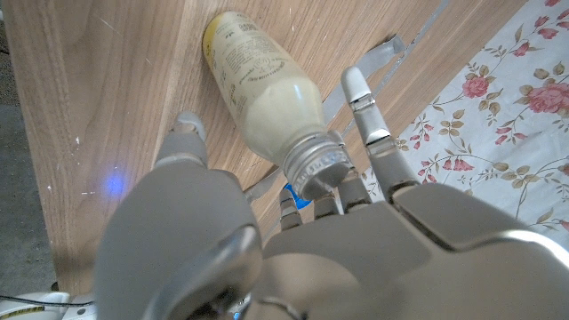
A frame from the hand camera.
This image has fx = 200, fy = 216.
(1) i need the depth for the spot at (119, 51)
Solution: Around 181 millimetres
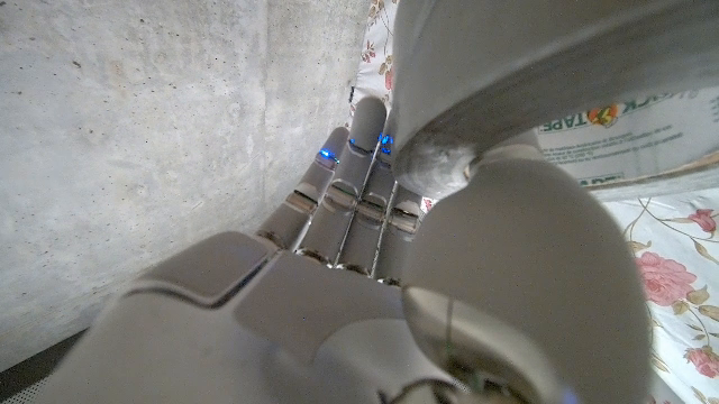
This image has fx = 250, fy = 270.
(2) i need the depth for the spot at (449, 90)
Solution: Around 58 millimetres
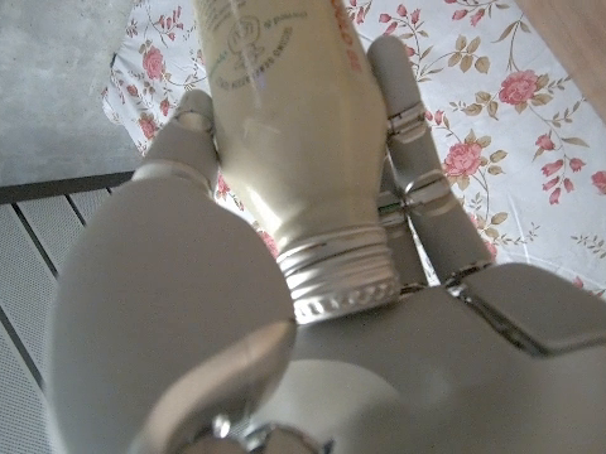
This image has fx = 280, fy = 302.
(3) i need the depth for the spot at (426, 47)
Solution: Around 500 millimetres
